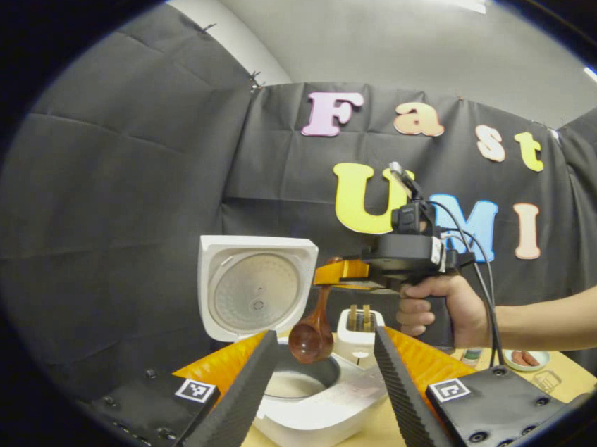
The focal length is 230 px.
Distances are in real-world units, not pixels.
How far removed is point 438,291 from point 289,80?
3.130 meters

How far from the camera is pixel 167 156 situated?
0.740m

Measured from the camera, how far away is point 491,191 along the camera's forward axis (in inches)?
30.27

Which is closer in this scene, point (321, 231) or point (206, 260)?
point (206, 260)

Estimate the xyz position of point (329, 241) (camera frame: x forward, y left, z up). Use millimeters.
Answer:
(950, -132, -85)

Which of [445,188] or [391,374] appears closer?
[391,374]

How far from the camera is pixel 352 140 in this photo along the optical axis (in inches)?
39.28

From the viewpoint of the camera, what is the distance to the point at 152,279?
70.6 cm

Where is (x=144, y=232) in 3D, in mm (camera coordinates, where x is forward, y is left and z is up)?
(686, 568, -28)

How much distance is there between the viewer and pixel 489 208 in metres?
0.760

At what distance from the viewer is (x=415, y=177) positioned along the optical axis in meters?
0.904

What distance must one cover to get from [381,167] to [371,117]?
0.324 meters

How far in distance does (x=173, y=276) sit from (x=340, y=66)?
2.779 meters

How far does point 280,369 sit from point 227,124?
46.13 inches

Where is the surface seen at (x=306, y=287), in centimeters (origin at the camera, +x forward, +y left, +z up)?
(52.0, -1.8, -17.5)

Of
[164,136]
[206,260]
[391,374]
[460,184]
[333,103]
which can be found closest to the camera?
[391,374]

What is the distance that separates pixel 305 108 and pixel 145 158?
2.764 feet

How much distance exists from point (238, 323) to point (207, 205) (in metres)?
0.683

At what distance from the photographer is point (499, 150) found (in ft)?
2.513

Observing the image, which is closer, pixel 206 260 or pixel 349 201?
pixel 206 260

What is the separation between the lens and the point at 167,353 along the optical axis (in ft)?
2.254

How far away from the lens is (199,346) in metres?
0.852

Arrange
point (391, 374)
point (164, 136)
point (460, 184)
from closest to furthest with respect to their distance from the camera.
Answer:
point (391, 374) < point (164, 136) < point (460, 184)
